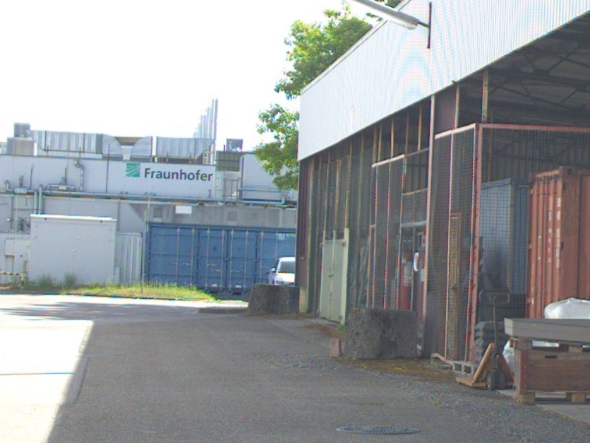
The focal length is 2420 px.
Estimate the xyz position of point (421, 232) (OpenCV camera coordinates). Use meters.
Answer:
(2.18, 0.19, 41.62)

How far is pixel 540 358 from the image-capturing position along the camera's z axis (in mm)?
24846

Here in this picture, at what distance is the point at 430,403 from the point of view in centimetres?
2501

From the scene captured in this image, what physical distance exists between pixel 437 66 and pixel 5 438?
62.4 ft

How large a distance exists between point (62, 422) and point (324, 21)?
51676mm

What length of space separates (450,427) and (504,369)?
21.5 ft

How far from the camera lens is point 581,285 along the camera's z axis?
2889cm

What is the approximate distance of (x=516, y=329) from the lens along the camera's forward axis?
29.8 m

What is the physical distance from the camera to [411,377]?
29.5m

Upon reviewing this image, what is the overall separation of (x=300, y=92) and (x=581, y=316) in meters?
45.1

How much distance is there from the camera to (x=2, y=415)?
2219cm

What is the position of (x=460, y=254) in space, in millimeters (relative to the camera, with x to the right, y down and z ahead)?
(2413, 474, 35249)

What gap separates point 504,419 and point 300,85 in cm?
5012

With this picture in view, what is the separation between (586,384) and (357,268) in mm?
28540

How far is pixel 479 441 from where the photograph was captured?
1990cm

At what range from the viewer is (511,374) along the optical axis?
2740 cm

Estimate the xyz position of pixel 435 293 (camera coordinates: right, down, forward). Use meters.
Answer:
(2.28, 1.16, 39.36)

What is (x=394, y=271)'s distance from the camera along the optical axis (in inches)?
1797
